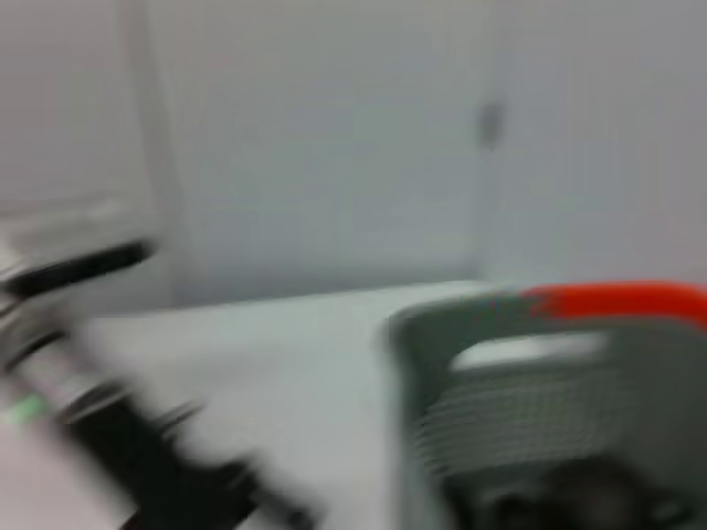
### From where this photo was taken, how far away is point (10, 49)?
63.5 cm.

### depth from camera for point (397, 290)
82.6 cm.

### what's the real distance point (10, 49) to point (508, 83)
47.8 cm.

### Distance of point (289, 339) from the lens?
72.6 cm.

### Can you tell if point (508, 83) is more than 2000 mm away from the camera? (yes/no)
No.

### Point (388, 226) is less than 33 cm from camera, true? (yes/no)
No.

